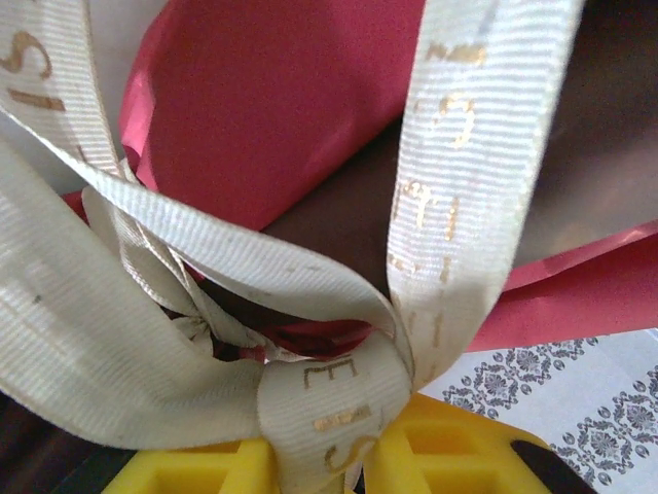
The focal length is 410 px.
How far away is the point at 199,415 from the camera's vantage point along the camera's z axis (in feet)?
0.232

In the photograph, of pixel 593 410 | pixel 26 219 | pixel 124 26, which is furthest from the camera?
pixel 593 410

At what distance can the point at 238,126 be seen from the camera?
0.068 m

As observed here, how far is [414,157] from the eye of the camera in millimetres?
58

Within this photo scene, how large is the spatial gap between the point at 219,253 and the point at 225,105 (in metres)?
0.025

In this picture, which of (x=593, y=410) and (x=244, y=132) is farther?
(x=593, y=410)

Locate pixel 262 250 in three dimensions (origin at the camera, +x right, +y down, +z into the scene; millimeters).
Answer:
(-9, 0, 62)

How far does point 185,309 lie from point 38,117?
0.130 feet

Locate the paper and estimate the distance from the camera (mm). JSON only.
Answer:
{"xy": [268, 93], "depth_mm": 66}

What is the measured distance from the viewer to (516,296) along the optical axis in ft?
0.365

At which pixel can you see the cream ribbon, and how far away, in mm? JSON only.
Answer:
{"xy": [329, 402], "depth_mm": 65}

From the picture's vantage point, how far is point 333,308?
0.071m

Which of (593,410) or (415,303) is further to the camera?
(593,410)

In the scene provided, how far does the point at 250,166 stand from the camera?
0.068 meters

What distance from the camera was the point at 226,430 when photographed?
6.8cm

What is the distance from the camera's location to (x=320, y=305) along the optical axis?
0.071 m

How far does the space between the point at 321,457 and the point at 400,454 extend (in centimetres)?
1.3

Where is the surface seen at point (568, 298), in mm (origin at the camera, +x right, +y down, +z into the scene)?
(69, 14, 113)

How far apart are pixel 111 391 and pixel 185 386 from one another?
1.1cm
